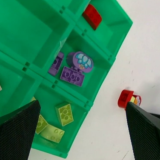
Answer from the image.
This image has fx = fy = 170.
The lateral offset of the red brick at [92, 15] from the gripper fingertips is 1 cm to the right.
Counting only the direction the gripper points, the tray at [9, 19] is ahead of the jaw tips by 21 cm.
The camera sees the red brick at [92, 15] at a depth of 41 cm.
